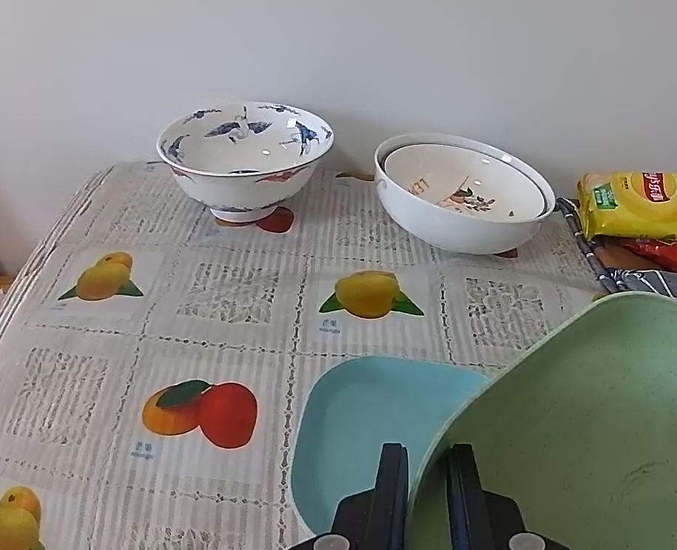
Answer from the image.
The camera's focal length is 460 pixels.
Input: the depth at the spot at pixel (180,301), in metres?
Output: Roughly 0.372 metres
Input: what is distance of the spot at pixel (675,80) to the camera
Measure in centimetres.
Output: Roughly 46.5 centimetres
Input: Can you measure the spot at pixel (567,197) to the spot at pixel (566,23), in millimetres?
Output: Roughly 258 millimetres
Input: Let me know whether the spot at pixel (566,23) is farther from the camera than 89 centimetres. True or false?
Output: False
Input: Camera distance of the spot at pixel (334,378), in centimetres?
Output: Roughly 29.1 centimetres
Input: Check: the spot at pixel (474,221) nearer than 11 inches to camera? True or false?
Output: False
